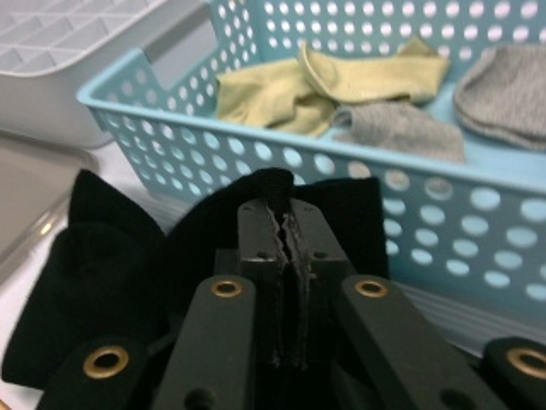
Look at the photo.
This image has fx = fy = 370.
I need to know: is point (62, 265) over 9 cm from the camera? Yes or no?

yes

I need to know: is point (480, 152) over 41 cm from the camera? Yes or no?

no

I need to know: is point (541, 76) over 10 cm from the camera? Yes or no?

yes

